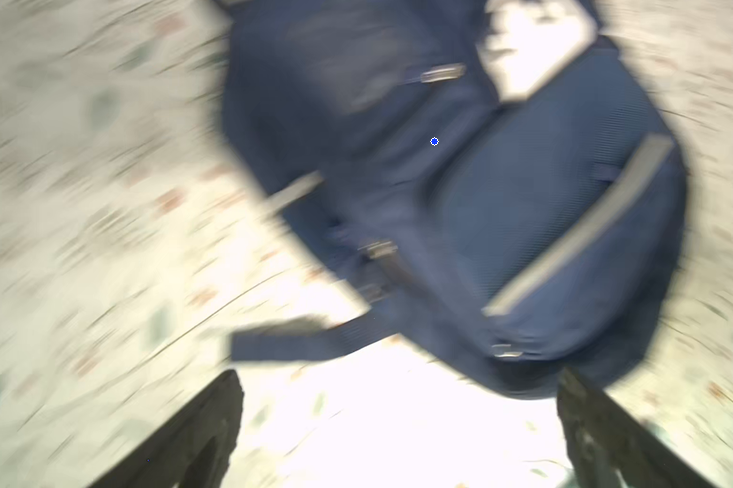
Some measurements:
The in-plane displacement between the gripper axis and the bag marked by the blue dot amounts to 3.2 cm right and 1.7 cm up.
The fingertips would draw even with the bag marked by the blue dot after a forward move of 17.8 cm.
